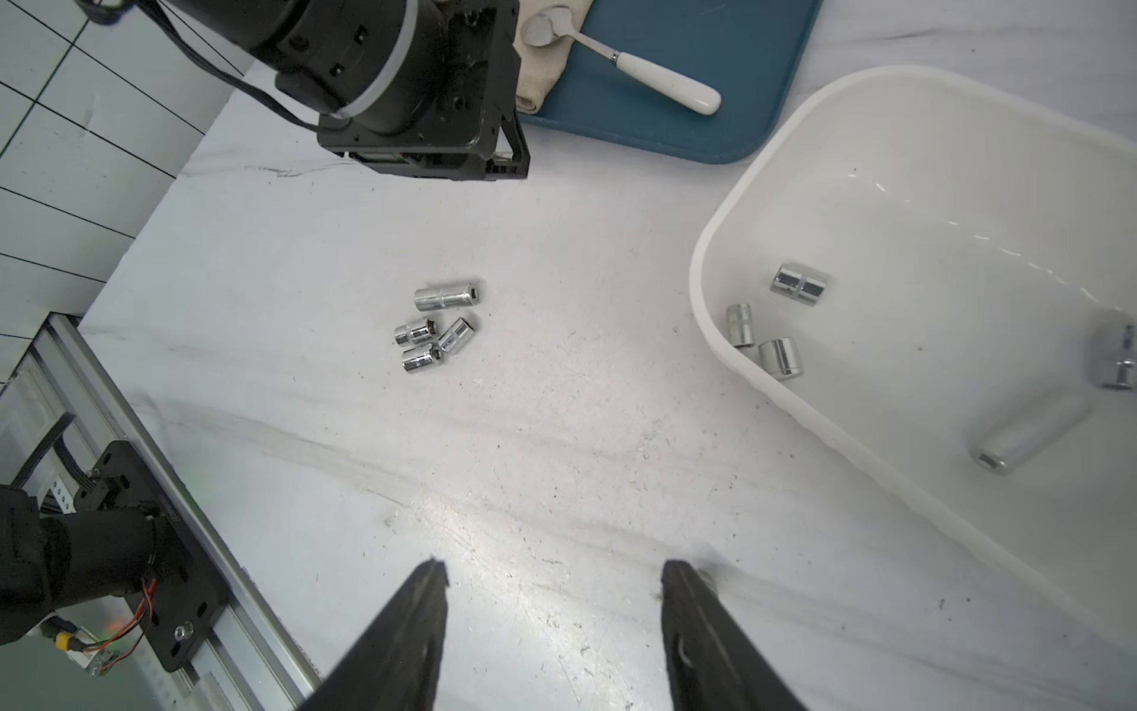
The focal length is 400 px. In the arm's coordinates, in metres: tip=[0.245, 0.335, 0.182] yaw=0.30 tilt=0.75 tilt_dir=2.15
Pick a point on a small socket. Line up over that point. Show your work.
Small socket: pixel (420, 329)
Where the gripper would land: (622, 511)
Gap right in the picture ≈ -0.147 m
Gap up in the picture ≈ 0.119 m
Picture right, in the arm's axes = (cos(yaw), sin(yaw)) = (cos(0.30), sin(0.30)) = (0.955, 0.296)
Picture up, in the arm's axes = (-sin(yaw), cos(yaw)) = (-0.296, 0.955)
Move = gap right × picture right + gap up × picture up = -0.147 × (0.955, 0.296) + 0.119 × (-0.296, 0.955) = (-0.176, 0.070) m
Target = tip + move = (0.245, 0.335) + (-0.176, 0.070) = (0.069, 0.405) m
Distance to move = √((-0.176)² + 0.070²) = 0.189 m
Lined up to begin with (within 0.02 m)? 0.189 ≥ 0.02, so no
